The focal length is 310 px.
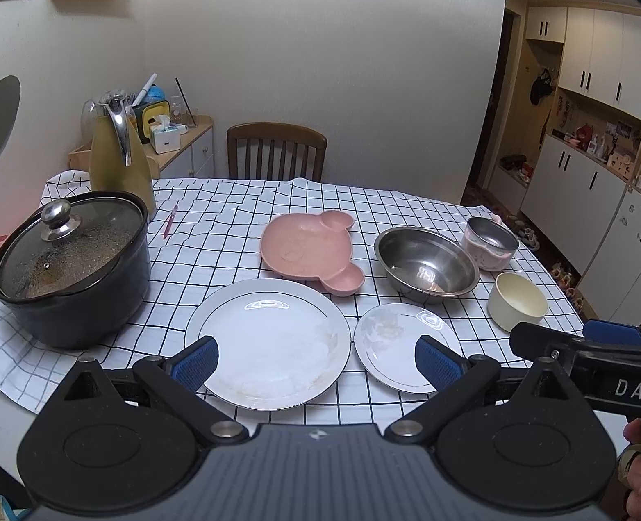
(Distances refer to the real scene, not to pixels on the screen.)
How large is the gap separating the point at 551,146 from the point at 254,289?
2.68 meters

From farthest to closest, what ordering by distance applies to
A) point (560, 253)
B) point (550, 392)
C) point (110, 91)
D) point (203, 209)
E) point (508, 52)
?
point (508, 52) > point (560, 253) > point (110, 91) > point (203, 209) > point (550, 392)

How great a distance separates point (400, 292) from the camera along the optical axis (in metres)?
0.48

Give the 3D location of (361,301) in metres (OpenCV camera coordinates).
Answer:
(0.063, 0.062, 0.464)

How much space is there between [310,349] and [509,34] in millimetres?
3494

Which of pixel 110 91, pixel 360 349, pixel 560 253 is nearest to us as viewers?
pixel 360 349

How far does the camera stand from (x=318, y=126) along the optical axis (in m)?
1.26

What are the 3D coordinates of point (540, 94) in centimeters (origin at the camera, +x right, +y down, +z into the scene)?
(220.1, -166.9, 212.9)

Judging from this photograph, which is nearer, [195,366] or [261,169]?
[195,366]

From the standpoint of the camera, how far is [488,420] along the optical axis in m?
0.06

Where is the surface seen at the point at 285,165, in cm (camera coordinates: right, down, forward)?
(-15.5, -42.8, 133.1)

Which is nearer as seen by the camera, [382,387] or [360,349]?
[382,387]

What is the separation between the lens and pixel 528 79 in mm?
2138

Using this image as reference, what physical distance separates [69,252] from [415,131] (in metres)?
1.38

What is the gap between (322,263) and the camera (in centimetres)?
52.2

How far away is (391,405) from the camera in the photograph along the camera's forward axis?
0.32m

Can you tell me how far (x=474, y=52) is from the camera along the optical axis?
40.30 inches

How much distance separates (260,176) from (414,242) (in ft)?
3.23

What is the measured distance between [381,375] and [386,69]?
4.054ft

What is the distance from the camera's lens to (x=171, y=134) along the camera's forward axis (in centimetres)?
83.4

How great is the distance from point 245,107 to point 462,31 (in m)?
1.04

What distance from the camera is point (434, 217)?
0.73m
